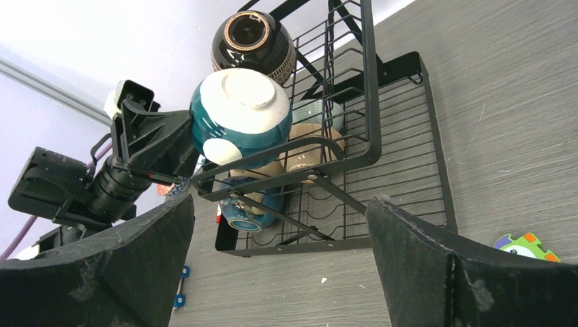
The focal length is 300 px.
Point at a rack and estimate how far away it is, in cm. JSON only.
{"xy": [390, 163], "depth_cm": 45.9}
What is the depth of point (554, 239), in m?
0.306
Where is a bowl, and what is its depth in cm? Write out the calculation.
Position in the image: (239, 101)
Edge pixels: (192, 127), (286, 95)
Size in pixels = sqrt((286 - 192)^2 + (127 - 95)^2) = 99 px
Real size: about 10.0 cm
Depth = focal length * real size / size in pixels = 300 * 10.0 / 99 = 30.3 cm
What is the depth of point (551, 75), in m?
0.373
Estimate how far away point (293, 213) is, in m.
0.533
